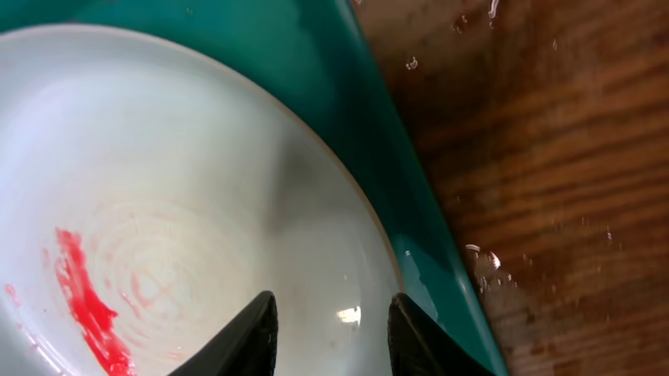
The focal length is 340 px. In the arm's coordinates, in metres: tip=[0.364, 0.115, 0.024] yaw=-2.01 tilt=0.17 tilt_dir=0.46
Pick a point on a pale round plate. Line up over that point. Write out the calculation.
Pale round plate: at (163, 163)
Going straight down, the gripper lands at: (340, 266)
Error right in the image ≈ -0.059 m
Error up in the image ≈ 0.034 m
Image right, in the arm's axes = (cos(yaw), sin(yaw)) = (cos(-2.01), sin(-2.01)) = (-0.425, -0.905)
Image up, in the arm's axes = (-sin(yaw), cos(yaw)) = (0.905, -0.425)
Move = error right · image right + error up · image up = -0.059 · (-0.425, -0.905) + 0.034 · (0.905, -0.425) = (0.056, 0.039) m
Goal = tip + move = (0.364, 0.115) + (0.056, 0.039) = (0.420, 0.154) m
Length of the move = √(0.056² + 0.039²) = 0.068 m
Lined up to begin with (within 0.02 m)? 0.068 ≥ 0.02, so no
